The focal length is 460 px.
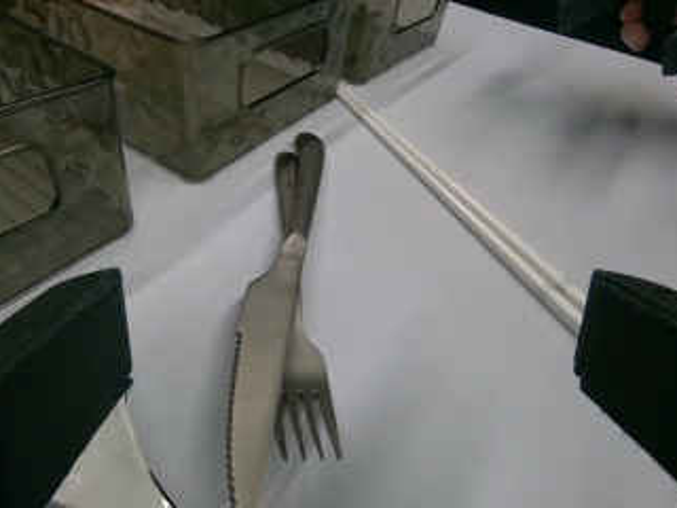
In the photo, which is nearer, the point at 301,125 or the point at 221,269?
the point at 221,269

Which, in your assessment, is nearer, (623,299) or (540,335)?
(623,299)

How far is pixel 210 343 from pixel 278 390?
43 mm

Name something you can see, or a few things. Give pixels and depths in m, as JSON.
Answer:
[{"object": "steel knife", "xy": [263, 350], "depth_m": 0.161}]

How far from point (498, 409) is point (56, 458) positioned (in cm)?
16.0

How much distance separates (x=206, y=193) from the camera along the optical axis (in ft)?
0.797

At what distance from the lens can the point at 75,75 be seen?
18.2 centimetres

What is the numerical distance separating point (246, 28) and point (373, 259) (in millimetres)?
127

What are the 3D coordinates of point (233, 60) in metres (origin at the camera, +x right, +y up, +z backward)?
(-0.051, 0.095, -0.221)

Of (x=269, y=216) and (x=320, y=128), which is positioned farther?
(x=320, y=128)

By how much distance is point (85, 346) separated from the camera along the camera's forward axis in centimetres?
7.2

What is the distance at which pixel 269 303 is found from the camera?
17.8cm

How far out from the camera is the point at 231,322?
0.189 metres

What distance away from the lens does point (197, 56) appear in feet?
0.658

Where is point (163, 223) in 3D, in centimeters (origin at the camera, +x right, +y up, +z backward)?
(-8.6, 1.5, -22.2)

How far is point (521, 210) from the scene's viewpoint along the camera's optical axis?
0.922 ft

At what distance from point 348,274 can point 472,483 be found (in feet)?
0.330

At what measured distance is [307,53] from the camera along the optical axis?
1.130 feet
